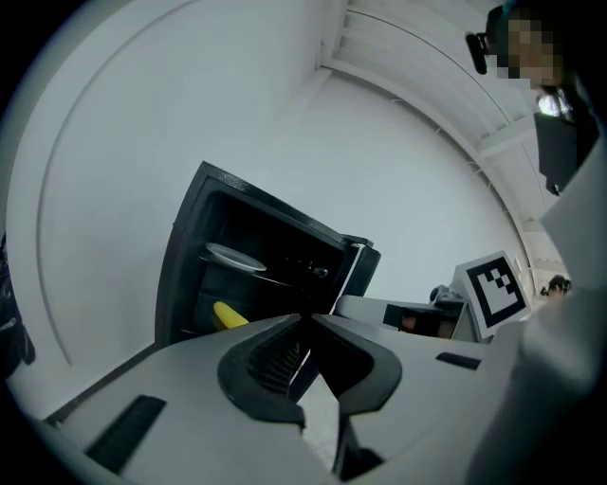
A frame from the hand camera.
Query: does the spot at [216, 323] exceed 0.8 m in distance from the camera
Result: nope
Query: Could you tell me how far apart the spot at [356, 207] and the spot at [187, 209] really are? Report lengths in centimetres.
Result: about 82.7 cm
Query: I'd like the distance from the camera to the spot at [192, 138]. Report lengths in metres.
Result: about 0.418 m
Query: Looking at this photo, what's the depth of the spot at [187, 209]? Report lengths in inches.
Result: about 7.3 in
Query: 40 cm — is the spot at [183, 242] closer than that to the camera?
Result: yep
